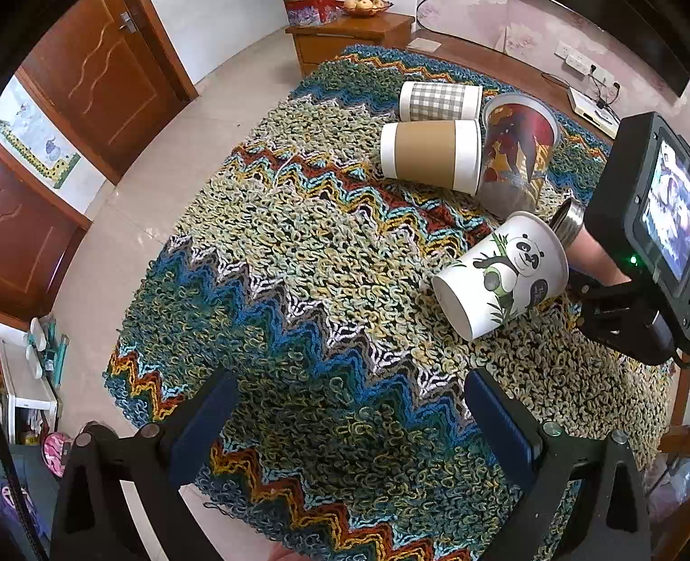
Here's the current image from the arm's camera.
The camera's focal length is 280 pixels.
<question>Please report the distance between the lens and pixel column 347, row 187. Give it in millimetres. Just the number.</question>
<answer>250</answer>
<question>Which one is less deep in the scene, pixel column 571, row 230 or pixel column 197, row 387?</question>
<answer>pixel column 571, row 230</answer>
<question>What's the depth to pixel column 274, row 368? Give it in millimetres. Just the number.</question>
<answer>204</answer>
<question>I need to know which is nearer the camera, pixel column 183, row 190 or pixel column 324, row 163.</question>
<answer>pixel column 324, row 163</answer>
<question>what depth is pixel column 356, row 383 at
Give it in millimetres. Just the number.</question>
<answer>197</answer>
